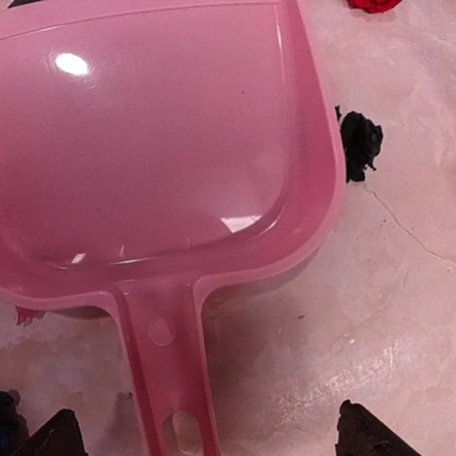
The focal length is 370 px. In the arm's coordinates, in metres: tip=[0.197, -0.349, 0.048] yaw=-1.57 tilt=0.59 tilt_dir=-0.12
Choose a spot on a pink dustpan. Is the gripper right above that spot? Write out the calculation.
Pink dustpan: at (149, 160)
Going straight down, the gripper lands at: (206, 409)
Error right in the image ≈ -0.020 m
Error up in the image ≈ 0.090 m
Image right, in the arm's axes = (cos(yaw), sin(yaw)) = (cos(-1.57), sin(-1.57)) = (0.001, -1.000)
Image up, in the arm's axes = (-sin(yaw), cos(yaw)) = (1.000, 0.001)
Move = error right * image right + error up * image up = -0.020 * (0.001, -1.000) + 0.090 * (1.000, 0.001) = (0.090, 0.020) m
Goal = tip + move = (0.197, -0.349) + (0.090, 0.020) = (0.287, -0.329) m
Distance to move = sqrt(0.090^2 + 0.020^2) = 0.092 m
Lined up (within 0.02 m)? 0.092 >= 0.02, so no
